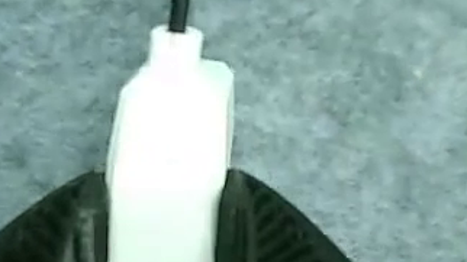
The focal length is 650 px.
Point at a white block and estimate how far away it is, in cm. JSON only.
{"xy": [164, 145], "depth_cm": 12.0}
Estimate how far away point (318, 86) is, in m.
0.14
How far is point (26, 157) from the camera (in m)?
0.14
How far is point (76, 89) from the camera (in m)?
0.14
